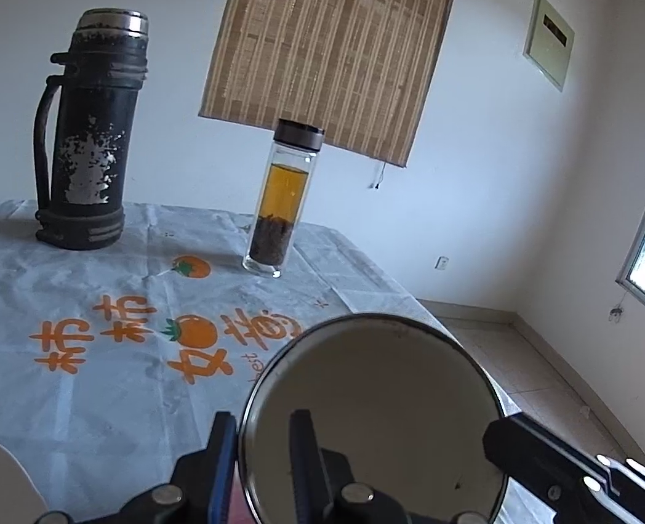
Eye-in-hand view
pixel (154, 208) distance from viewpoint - 65.1 centimetres
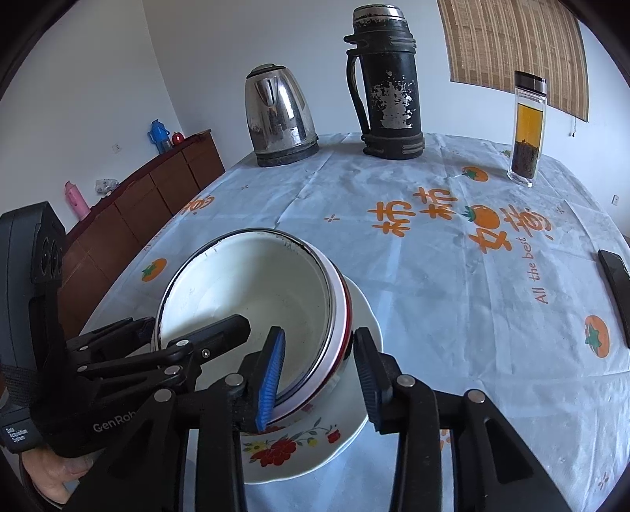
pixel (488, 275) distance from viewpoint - 20.2 centimetres
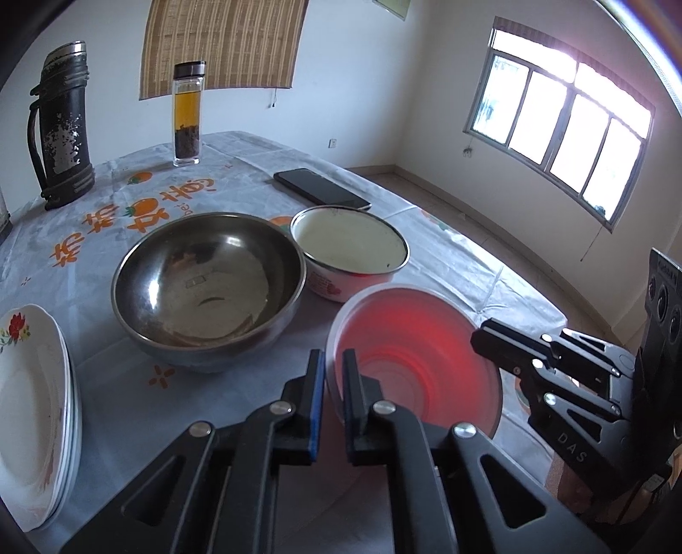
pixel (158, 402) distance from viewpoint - 13.1 centimetres
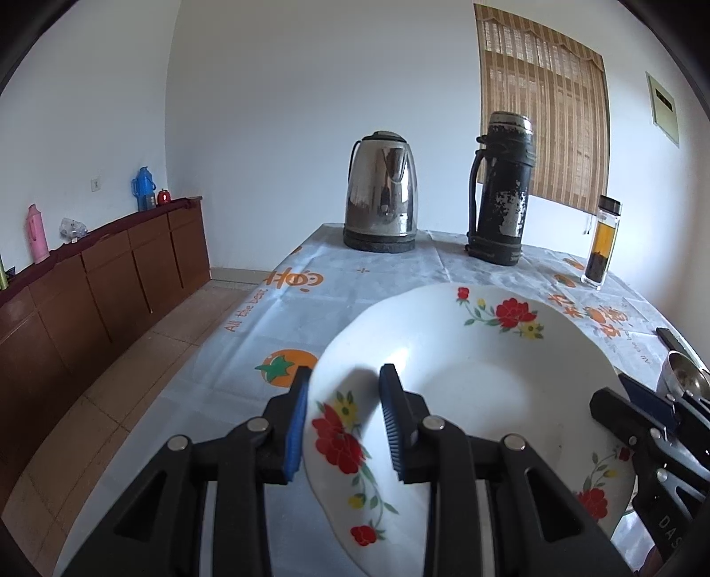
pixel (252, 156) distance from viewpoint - 170.9 centimetres
